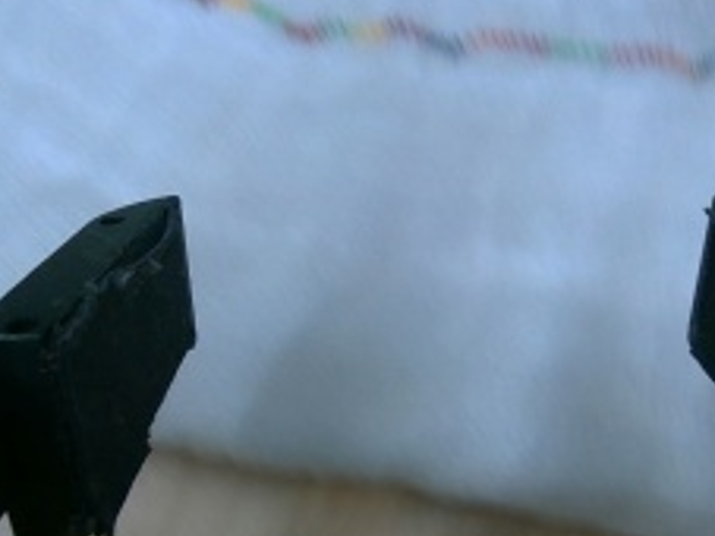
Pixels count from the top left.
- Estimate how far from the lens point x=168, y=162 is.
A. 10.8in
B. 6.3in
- B
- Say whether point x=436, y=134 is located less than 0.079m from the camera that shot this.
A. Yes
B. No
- B
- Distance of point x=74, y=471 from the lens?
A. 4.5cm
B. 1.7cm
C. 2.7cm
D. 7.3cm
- D
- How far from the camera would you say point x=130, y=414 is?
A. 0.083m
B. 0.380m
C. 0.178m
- A
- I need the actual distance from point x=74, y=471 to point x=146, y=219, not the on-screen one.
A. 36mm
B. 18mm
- A
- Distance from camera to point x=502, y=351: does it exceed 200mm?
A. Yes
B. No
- B
